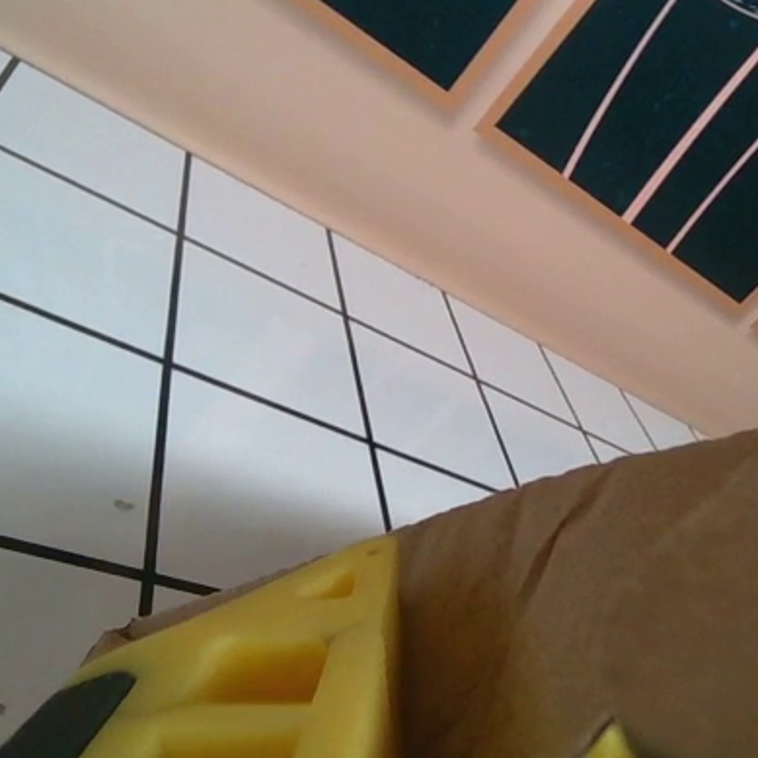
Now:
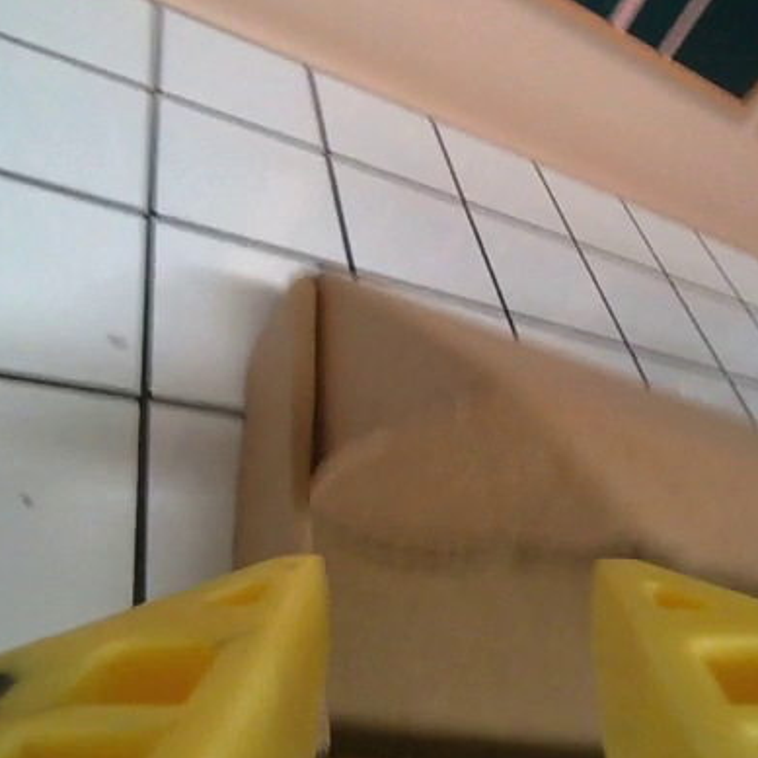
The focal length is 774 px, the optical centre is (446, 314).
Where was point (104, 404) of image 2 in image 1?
[100, 579]
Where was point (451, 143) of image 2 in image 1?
[461, 318]
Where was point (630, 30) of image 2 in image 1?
[634, 223]
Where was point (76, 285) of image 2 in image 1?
[84, 436]
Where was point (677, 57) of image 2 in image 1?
[676, 253]
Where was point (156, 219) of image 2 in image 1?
[172, 370]
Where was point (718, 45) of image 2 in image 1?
[716, 247]
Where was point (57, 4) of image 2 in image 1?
[90, 141]
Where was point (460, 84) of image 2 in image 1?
[470, 261]
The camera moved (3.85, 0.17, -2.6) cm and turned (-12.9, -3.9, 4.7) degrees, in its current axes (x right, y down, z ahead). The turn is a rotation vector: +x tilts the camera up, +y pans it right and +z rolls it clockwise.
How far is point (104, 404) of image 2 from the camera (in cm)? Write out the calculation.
Same point in image 1: (100, 579)
Lens distortion: small
Without the rotation = (100, 579) rotated by (12.9, 3.9, -4.7) degrees = (191, 414)
Parallax in x = 191 − 104 = 87 px
Pixels from centre = 191 − 446 = -255 px
Depth = (focal length × move right − pixels from centre × move ahead) / parallax = (774 × 3.85 − (-255) × (-2.6)) / 87 = (2979.9 − 663) / 87 = 2316.9 / 87 = 26.6 cm
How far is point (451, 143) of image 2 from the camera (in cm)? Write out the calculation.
Same point in image 1: (461, 318)
Lens distortion: small
Without the rotation = (461, 318) rotated by (12.9, 3.9, -4.7) degrees = (508, 137)
Parallax in x = 508 − 451 = 57 px
Pixels from centre = 508 − 446 = 62 px
Depth = (focal length × move right − pixels from centre × move ahead) / parallax = (774 × 3.85 − 62 × (-2.6)) / 57 = (2979.9 − (-161.2)) / 57 = 3141.1 / 57 = 55.1 cm
